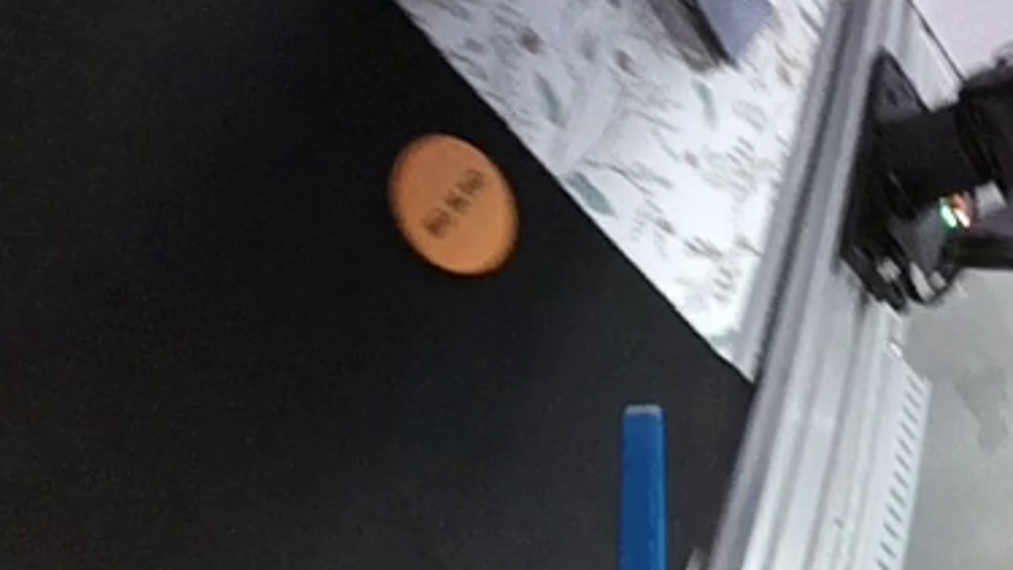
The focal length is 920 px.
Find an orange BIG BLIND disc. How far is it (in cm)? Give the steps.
Location: (457, 212)
Edge pixels: (401, 154), (506, 259)
Size in the image = sqrt((506 - 401)^2 + (259 - 154)^2) = 148 px
Physical size ≈ 5.3 cm
Depth = focal length * physical size / size in the image = 920 * 5.3 / 148 = 32.9 cm
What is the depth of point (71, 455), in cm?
19.3
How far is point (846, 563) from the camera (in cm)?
42.0
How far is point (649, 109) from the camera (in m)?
0.420
